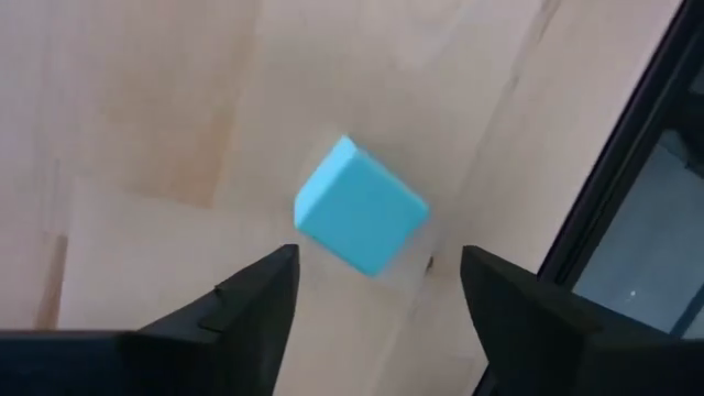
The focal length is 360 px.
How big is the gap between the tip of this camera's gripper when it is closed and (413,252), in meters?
0.04

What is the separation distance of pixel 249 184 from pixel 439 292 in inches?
3.74

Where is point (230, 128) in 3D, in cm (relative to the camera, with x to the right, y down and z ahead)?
(-4.3, -2.5, 12.3)

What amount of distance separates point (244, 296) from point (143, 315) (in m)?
0.10

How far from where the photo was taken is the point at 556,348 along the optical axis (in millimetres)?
67

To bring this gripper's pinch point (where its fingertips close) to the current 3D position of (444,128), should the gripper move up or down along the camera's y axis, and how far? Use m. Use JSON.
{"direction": "up", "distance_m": 0.047}

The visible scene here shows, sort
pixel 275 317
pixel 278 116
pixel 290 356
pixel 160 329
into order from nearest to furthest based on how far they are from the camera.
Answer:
pixel 160 329 < pixel 275 317 < pixel 278 116 < pixel 290 356

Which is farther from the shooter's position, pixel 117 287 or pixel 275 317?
pixel 117 287

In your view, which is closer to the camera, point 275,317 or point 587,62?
point 275,317

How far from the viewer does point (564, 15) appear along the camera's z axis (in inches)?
5.04

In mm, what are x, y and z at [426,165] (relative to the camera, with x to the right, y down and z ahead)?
(28, -14, 139)

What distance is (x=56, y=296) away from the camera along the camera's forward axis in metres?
0.13

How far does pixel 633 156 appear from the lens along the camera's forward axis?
0.490 ft

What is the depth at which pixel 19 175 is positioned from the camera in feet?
0.39

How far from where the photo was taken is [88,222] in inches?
4.95

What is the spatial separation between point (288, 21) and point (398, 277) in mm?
107

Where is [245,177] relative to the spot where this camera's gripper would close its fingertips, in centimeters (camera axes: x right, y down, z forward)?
(-5.0, -2.8, 2.0)

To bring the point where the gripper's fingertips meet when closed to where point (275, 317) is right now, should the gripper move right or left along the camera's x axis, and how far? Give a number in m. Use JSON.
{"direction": "left", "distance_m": 0.028}

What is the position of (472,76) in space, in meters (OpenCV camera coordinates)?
(0.043, -0.046, 0.130)

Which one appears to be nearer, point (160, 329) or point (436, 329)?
point (160, 329)

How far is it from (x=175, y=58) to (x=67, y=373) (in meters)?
0.10

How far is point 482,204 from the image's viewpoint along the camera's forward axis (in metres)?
0.15

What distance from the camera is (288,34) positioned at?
116mm

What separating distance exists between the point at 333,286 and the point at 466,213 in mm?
64

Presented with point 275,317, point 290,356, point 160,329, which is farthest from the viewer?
point 290,356

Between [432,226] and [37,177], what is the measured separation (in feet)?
0.47

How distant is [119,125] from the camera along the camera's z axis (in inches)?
4.61
